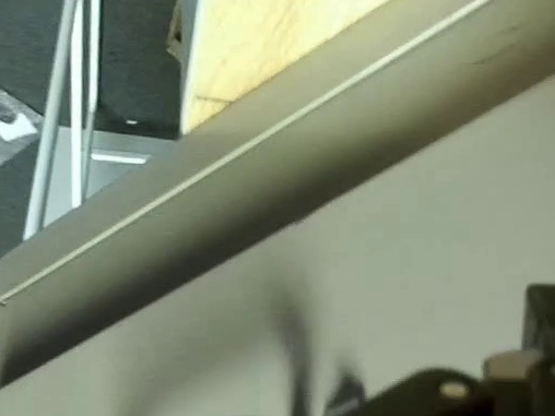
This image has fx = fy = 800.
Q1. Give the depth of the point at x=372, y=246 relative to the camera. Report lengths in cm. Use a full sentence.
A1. The z-distance from the camera to the point at x=372, y=246 is 29.3 cm.

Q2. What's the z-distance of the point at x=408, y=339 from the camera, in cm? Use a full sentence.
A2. Seen from the camera, the point at x=408, y=339 lies at a depth of 26.1 cm.

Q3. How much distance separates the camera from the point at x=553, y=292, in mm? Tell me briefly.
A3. The point at x=553, y=292 sits 154 mm from the camera.

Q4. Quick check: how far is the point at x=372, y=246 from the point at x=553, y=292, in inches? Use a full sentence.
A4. The vector from the point at x=372, y=246 to the point at x=553, y=292 has a length of 5.5 in.

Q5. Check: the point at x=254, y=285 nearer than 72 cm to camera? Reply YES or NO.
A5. YES.

